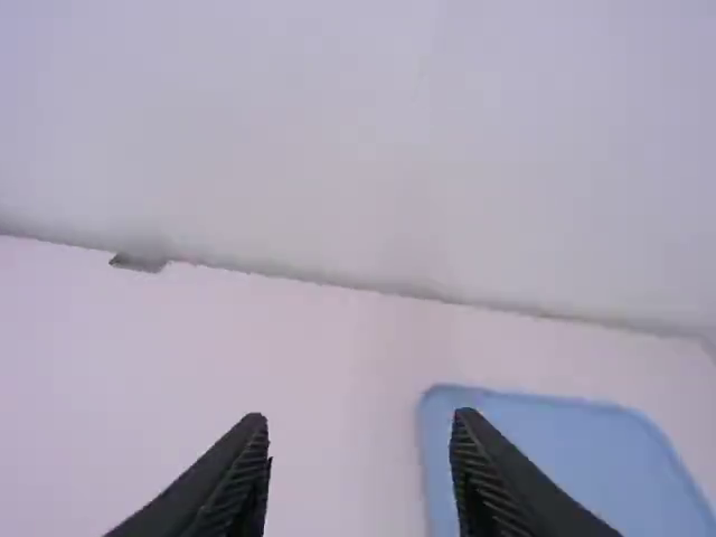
Figure out whether the spot at pixel 293,131 or the spot at pixel 126,443 is nearer the camera.
=> the spot at pixel 126,443
What depth does the camera see the spot at pixel 676,458 at? Round it.
=> 45 centimeters
Between the spot at pixel 361,233 and the spot at pixel 77,452, what's closest to the camera?
=> the spot at pixel 77,452
